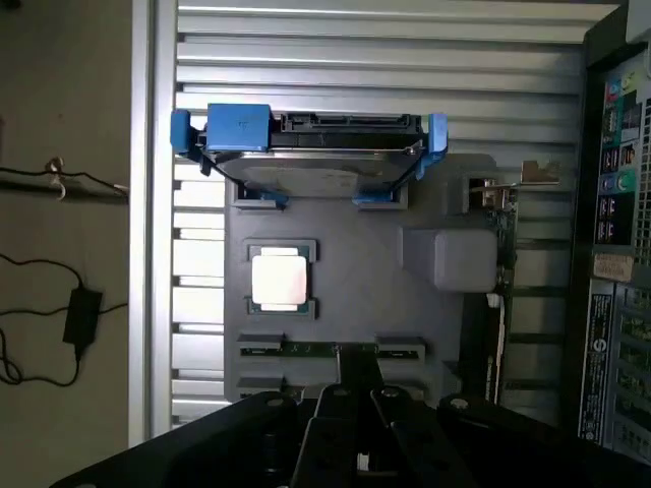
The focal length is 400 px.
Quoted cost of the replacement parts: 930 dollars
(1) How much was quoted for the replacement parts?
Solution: 930 dollars
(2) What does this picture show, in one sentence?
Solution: A black gripper reaches over a grey fixture holding computer parts, including a processor chip and a drive in a blue caddy, on a slotted metal surface beside an open computer chassis.
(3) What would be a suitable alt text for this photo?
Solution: Wrist-camera view of computer components held in a grey fixture on a ridged metal table.
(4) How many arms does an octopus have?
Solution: An octopus has eight arms.
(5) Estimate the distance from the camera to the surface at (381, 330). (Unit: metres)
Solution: 0.323 m
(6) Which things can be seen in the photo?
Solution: Black gripper, grey fixture, processor chip, drive with blue caddy, green memory stick, circuit card, cables, computer chassis
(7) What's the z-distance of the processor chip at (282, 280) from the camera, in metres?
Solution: 0.309 m
